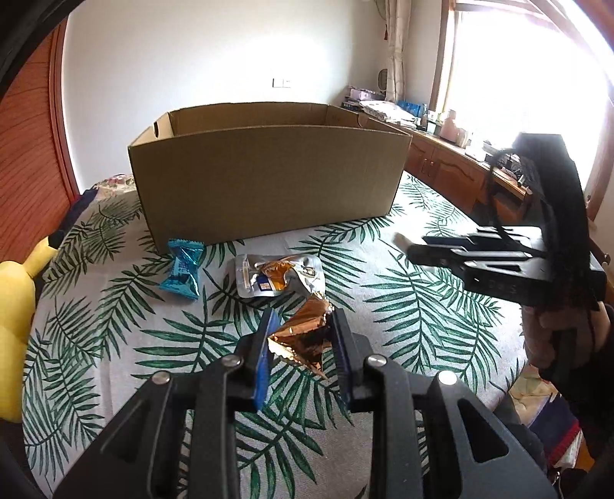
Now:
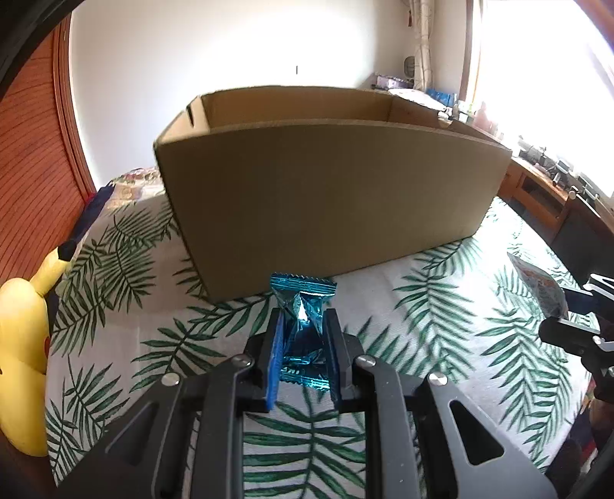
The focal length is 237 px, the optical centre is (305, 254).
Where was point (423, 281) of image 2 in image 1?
[317, 245]
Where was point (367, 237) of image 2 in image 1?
[262, 206]
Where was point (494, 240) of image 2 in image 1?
[411, 221]
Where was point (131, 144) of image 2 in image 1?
[114, 151]
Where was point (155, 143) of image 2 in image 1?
[129, 147]
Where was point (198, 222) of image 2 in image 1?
[149, 192]
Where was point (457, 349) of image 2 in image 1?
[338, 293]
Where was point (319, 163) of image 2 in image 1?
[214, 155]
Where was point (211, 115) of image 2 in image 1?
[175, 126]
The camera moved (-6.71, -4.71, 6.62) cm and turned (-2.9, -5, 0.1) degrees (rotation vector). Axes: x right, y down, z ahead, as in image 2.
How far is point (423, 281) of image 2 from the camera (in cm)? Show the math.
Match in image 1: (317, 245)
Lens distortion: too large to triangulate
Estimated depth ≈ 18.7 cm
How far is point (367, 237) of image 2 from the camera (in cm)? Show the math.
Match in image 1: (262, 206)
Lens distortion: small
Corrected for the turn = (262, 206) rotated by (2.9, 5, -0.1) degrees = (283, 194)
Parallax in x = 283 - 367 = -84 px
Pixels from centre = 283 - 305 = -22 px
Depth = (focal length × move right - pixels from centre × move ahead) / parallax = (237 × (-6.71) - (-22) × 6.62) / (-84) = (-1590.27 - (-145.64)) / (-84) = -1444.63 / (-84) = 17.2 cm
